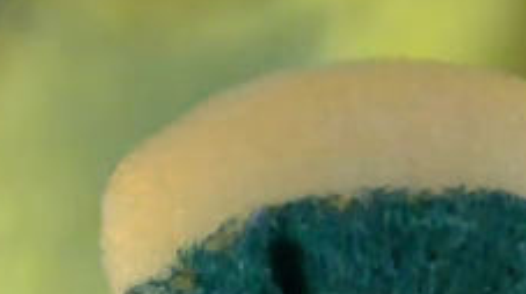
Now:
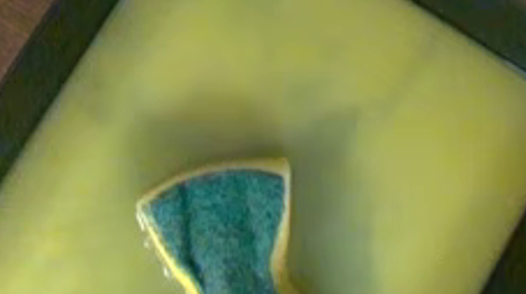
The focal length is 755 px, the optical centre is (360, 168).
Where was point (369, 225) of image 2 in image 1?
hidden
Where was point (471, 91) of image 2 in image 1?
out of view
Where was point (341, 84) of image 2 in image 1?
out of view
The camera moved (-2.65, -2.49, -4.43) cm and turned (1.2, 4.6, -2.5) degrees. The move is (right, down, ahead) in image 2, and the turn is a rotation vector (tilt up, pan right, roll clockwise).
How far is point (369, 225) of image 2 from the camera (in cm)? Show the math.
Match in image 1: hidden, so can't triangulate
Depth ~ 28.5 cm
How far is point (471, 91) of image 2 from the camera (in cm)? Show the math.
Match in image 1: out of view, so can't triangulate
Depth ~ 29.4 cm
